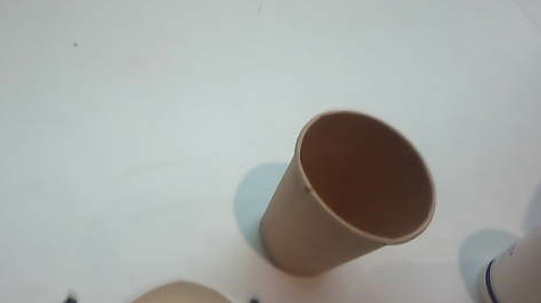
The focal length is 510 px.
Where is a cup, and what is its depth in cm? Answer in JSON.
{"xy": [355, 193], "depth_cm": 31.7}
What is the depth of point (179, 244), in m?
0.316
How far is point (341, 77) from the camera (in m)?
0.433
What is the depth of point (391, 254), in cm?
34.7
